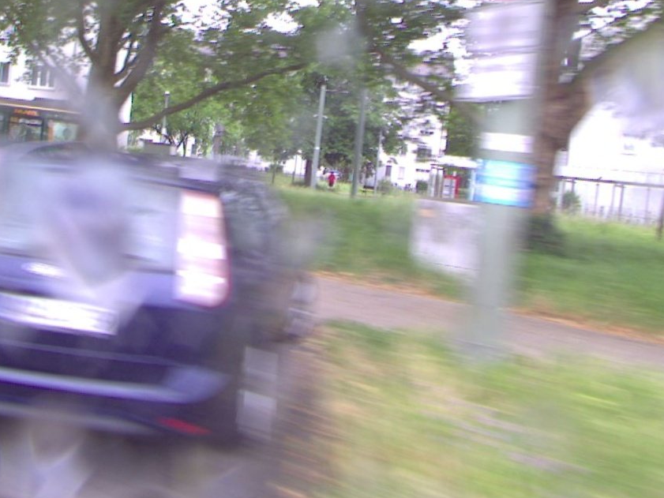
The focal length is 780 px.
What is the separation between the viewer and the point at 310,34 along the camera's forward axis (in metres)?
21.2

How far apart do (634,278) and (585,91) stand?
12.1ft

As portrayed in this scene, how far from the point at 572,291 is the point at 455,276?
1.43 m

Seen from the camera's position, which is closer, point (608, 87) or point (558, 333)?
point (558, 333)

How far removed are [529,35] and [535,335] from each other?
3.57m

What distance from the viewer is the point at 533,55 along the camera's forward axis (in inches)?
220

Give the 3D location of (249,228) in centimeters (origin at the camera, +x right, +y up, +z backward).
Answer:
(-46, 11, -424)

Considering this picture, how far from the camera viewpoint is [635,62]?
12.3m

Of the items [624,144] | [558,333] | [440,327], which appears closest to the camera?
[440,327]

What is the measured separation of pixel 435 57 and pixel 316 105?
29453 millimetres

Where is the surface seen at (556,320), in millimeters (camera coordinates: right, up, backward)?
(2496, -762, -9130)

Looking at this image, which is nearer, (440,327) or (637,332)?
(440,327)

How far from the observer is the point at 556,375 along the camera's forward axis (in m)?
5.94

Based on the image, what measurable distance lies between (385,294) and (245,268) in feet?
19.0

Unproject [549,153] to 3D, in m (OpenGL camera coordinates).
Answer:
(3.44, 1.48, -12.75)

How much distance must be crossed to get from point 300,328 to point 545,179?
722cm

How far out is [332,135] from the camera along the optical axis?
51204mm

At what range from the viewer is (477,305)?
9637mm

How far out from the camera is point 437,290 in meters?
9.89

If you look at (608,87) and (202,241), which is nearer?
(202,241)

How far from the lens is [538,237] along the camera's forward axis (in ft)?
41.1

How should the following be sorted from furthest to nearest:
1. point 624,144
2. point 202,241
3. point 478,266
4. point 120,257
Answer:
point 624,144
point 478,266
point 202,241
point 120,257

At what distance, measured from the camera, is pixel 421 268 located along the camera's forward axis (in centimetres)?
1040
